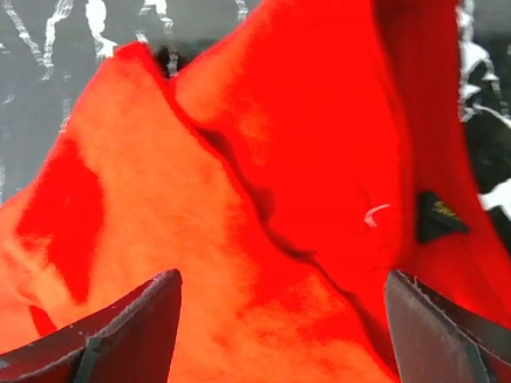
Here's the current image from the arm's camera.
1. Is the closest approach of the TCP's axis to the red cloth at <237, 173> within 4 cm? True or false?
True
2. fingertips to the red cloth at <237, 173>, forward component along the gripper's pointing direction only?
4.0 cm along the approach axis.
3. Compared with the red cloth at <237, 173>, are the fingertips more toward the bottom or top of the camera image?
The fingertips are nearer the bottom of the camera image than the red cloth at <237, 173>.
